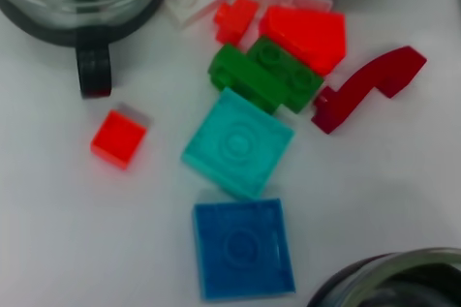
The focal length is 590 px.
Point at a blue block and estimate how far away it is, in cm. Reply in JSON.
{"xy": [243, 247], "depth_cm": 20.5}
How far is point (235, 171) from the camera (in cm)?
21.2
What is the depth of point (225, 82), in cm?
22.6
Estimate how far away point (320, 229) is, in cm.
22.0
